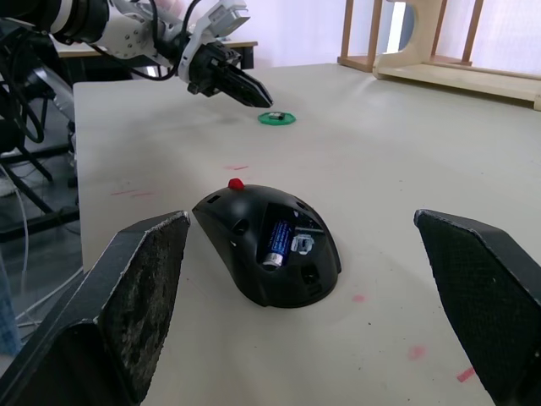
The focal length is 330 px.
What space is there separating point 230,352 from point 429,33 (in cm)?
76.7

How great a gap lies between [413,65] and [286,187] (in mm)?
586

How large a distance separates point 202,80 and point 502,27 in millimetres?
730

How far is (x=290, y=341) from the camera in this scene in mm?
148

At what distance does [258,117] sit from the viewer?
16.63 inches

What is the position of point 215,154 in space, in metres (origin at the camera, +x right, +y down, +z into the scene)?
(-0.057, -0.042, 0.333)

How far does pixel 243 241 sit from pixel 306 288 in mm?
40

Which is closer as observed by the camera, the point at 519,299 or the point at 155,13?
the point at 519,299

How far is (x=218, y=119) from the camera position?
16.79 inches

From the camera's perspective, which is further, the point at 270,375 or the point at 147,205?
the point at 147,205

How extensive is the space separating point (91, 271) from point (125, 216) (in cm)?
18.6

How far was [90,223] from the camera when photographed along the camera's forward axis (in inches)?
8.91

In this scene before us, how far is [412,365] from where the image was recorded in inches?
5.33

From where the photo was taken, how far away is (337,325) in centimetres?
15.5

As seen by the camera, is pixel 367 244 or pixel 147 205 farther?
pixel 147 205

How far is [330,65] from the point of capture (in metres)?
0.82

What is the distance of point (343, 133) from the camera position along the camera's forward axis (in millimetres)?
385

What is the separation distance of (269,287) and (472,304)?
10.2cm

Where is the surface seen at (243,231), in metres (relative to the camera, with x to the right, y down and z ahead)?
(-0.015, 0.019, 0.179)

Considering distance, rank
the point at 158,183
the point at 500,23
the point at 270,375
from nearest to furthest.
the point at 270,375
the point at 158,183
the point at 500,23

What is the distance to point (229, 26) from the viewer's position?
393 millimetres

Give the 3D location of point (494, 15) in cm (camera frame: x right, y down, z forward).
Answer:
(51.1, -41.3, 75.2)

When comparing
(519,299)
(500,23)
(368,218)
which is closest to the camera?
(519,299)
